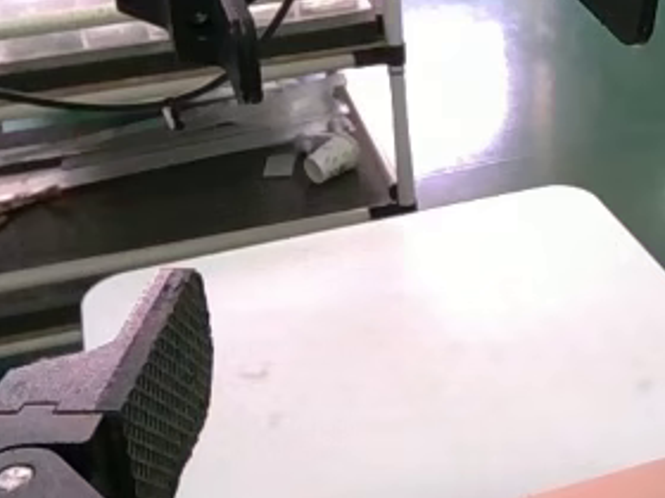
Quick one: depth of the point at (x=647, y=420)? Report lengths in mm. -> 880 mm
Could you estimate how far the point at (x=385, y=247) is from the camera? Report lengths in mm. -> 1149 mm
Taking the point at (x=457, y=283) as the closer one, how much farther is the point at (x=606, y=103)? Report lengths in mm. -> 1947 mm
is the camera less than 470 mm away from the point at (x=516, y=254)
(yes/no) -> no
